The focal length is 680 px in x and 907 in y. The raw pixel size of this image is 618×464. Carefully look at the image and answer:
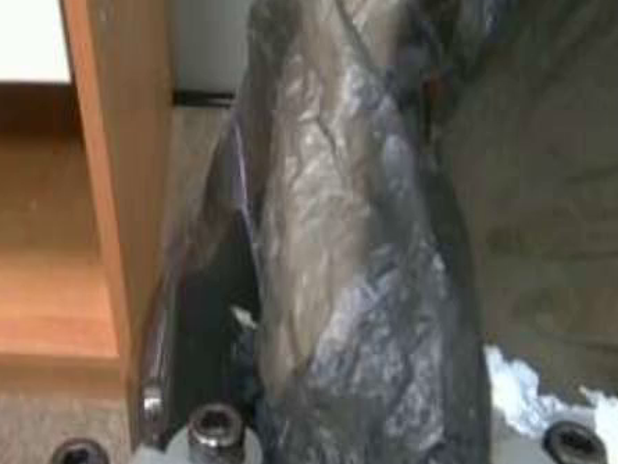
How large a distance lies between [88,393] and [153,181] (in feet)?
0.494

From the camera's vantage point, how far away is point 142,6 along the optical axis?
0.512m

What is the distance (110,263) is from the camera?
448 mm

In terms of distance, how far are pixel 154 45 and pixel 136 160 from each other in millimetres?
123

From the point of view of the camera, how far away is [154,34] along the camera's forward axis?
58.4 centimetres

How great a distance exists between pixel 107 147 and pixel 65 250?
198mm

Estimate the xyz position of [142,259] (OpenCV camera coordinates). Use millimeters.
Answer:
(-136, 17, 537)

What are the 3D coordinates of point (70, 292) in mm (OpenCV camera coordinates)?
(-199, 38, 541)

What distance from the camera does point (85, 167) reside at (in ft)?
2.018

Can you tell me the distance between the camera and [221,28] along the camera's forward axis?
0.720 m

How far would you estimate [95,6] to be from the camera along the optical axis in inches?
13.81

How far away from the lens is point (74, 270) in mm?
551

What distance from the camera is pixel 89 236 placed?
57.3 cm

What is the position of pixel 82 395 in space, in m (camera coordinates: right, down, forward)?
(-0.195, 0.107, 0.559)

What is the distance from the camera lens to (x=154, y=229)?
1.996ft
